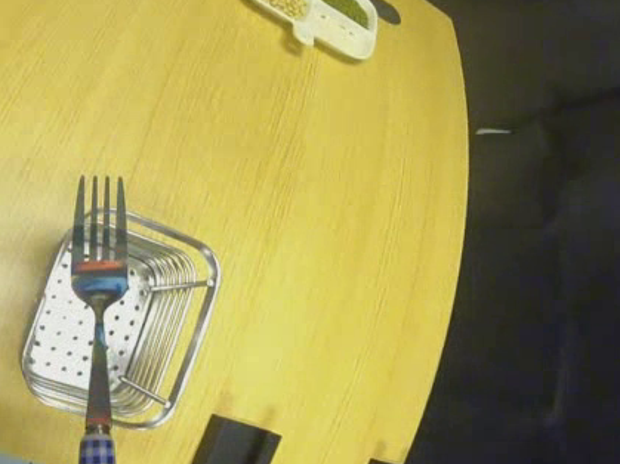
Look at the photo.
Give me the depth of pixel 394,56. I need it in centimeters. ~53.0 cm.
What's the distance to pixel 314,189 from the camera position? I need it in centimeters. ~40.0 cm.
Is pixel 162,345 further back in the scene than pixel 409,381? Nope.
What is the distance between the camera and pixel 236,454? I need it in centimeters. ~29.6 cm.
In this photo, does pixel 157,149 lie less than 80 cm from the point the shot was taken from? Yep.
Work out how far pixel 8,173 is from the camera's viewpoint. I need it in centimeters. ~27.2 cm.
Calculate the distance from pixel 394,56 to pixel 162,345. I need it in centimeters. ~44.9 cm.
